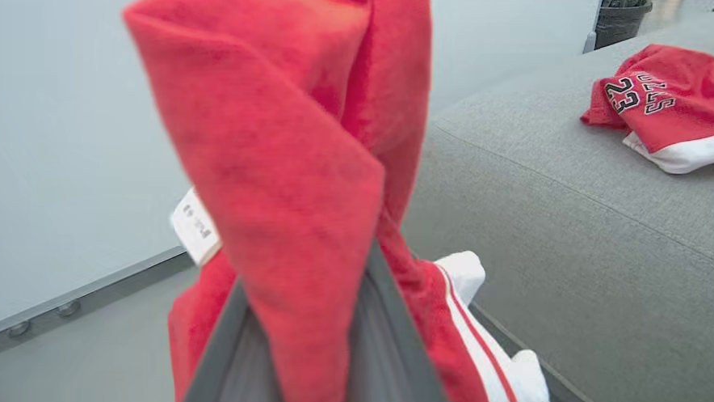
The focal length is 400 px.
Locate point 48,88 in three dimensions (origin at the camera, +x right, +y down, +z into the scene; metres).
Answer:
(-0.438, -0.158, 0.493)

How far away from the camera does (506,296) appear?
53.1 cm

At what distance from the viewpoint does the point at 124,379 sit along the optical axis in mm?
624

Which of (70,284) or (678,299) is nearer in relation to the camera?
(678,299)

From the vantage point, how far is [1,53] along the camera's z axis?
1.443ft

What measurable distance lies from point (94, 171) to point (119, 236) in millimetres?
137

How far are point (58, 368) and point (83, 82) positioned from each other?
0.490 metres

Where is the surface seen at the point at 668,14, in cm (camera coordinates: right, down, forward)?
(190.0, -114.0, 249.2)

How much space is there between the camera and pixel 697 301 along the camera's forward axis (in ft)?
1.202

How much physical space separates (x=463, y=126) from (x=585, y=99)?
0.156 m

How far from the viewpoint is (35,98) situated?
0.488 meters

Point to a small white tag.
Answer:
[194, 226]

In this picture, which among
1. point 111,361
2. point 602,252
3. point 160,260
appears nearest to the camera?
point 602,252

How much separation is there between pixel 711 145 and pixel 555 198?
139 millimetres

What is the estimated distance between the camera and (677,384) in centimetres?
39.2

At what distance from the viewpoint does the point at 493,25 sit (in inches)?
40.32

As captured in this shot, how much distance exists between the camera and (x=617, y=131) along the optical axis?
47.8 cm

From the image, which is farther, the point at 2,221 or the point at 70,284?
the point at 70,284
